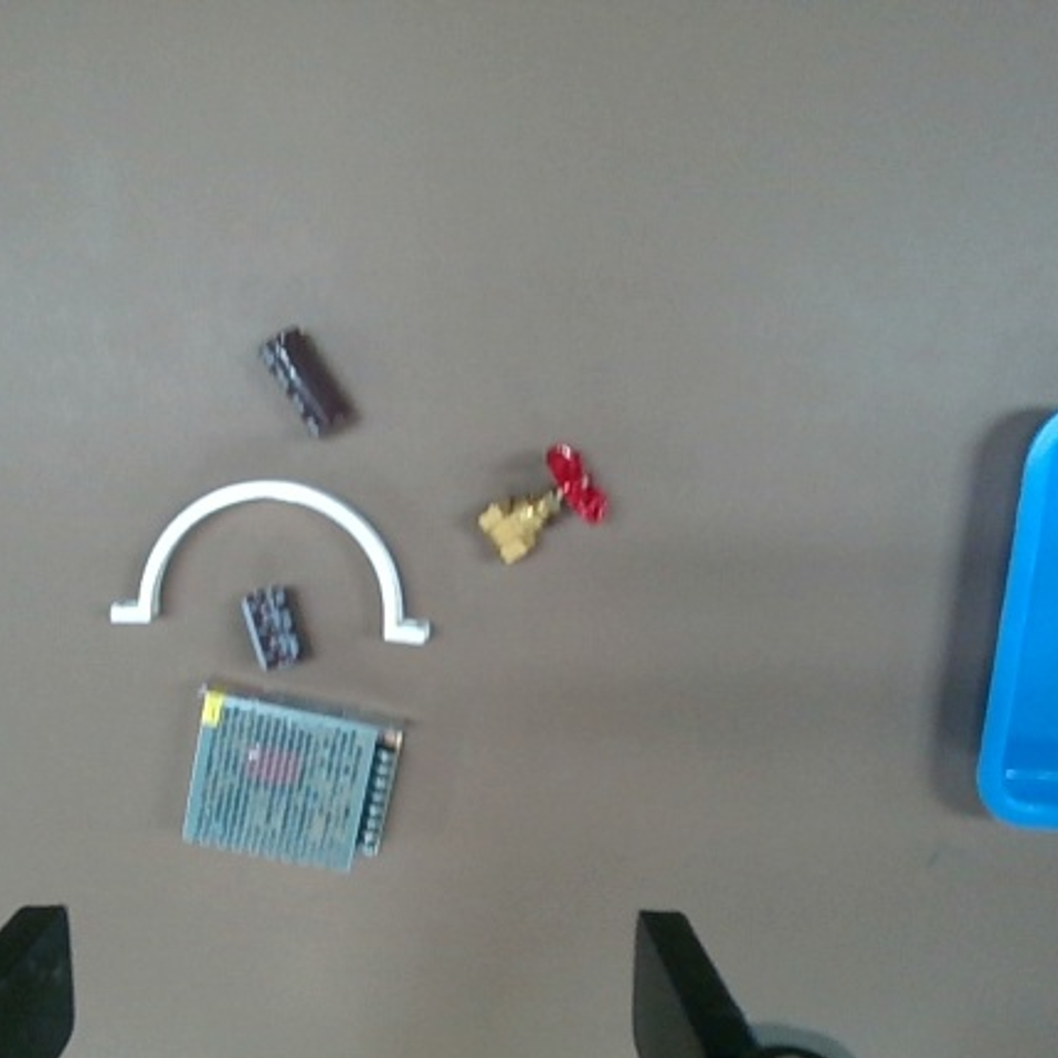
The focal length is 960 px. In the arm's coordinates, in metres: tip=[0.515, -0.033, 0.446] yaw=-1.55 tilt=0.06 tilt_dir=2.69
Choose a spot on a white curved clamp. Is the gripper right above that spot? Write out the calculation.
White curved clamp: at (400, 630)
Spot straight below the gripper: (417, 597)
Offset right in the picture ≈ -0.010 m
Offset up in the picture ≈ -0.017 m
Picture right, in the arm's axes = (cos(yaw), sin(yaw)) = (cos(-1.55), sin(-1.55)) = (0.021, -1.000)
Picture up, in the arm's axes = (-sin(yaw), cos(yaw)) = (1.000, 0.021)
Move = offset right × picture right + offset up × picture up = -0.010 × (0.021, -1.000) + (-0.017) × (1.000, 0.021) = (-0.017, 0.010) m
Target = tip + move = (0.515, -0.033) + (-0.017, 0.010) = (0.498, -0.023) m
Length of the move = √((-0.017)² + 0.010²) = 0.01972 m
Lined up (within 0.02 m)? 0.01972 < 0.02, so yes
